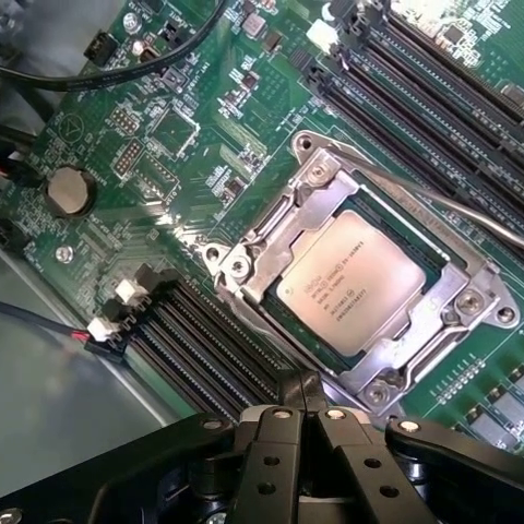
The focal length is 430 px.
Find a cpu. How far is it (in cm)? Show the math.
Location: (350, 284)
Opposite edges: (307, 326), (387, 238)
Size in pixels = sqrt((387 - 307)**2 + (326 - 238)**2) = 119 px
True size ~ 4.3 cm
Depth = focal length * true size / size in pixels = 430 * 4.3 / 119 = 15.5 cm
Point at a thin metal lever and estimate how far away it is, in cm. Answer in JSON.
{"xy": [486, 225], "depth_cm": 14.6}
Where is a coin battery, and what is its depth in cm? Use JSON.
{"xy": [69, 193], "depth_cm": 18.3}
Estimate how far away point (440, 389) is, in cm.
15.6
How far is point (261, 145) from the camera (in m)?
0.166
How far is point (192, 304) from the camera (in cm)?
17.5
